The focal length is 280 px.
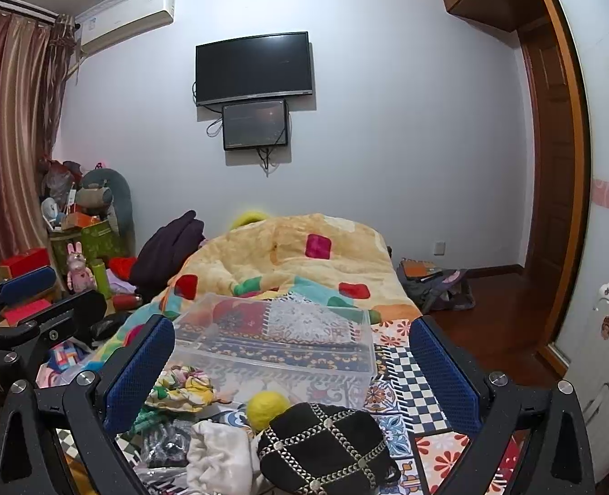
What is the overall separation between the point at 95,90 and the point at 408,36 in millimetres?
2340

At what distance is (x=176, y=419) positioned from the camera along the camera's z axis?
218 millimetres

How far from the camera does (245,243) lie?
96.3cm

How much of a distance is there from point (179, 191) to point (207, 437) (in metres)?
1.804

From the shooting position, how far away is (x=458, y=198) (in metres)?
1.728

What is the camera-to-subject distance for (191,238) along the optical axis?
42.20 inches

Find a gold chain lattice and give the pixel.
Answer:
[326, 448]

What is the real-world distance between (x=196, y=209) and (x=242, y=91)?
82.0 cm

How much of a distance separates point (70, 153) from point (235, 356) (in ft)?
7.707

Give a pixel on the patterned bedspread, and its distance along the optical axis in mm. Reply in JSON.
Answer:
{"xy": [412, 376], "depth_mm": 347}

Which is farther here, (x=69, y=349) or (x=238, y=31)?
(x=238, y=31)

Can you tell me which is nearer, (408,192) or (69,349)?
(69,349)

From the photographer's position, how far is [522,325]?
124.4cm

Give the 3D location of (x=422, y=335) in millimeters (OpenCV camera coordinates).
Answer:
(47, 35, 101)

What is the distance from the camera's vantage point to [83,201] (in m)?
1.486

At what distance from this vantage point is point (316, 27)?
4.573 feet

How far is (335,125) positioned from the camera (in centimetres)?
160.1

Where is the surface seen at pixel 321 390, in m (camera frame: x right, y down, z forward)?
(0.020, 0.149, 0.267)

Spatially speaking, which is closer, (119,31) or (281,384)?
(281,384)
